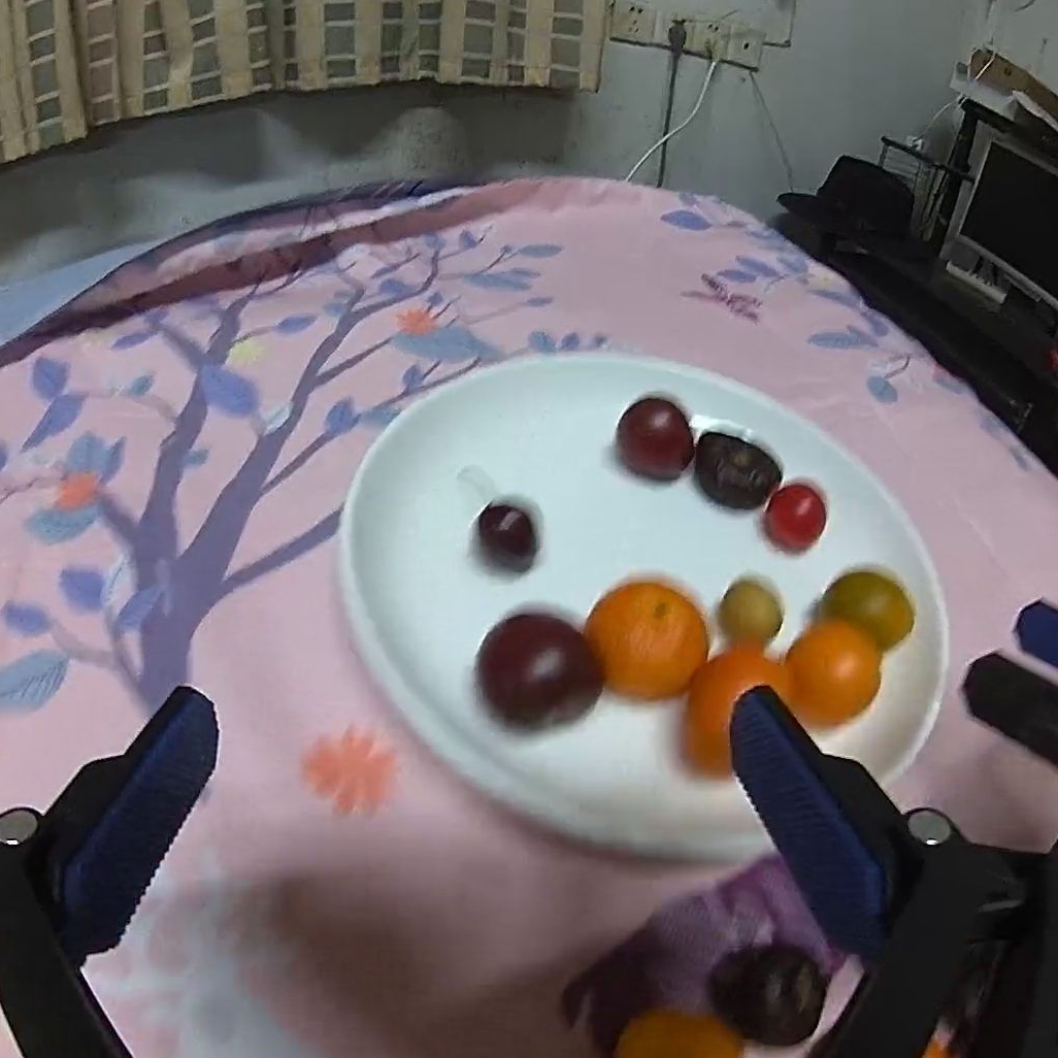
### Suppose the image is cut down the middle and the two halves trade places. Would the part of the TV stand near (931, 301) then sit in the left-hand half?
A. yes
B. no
A.

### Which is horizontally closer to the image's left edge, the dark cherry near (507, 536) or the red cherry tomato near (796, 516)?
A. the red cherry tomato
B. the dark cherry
B.

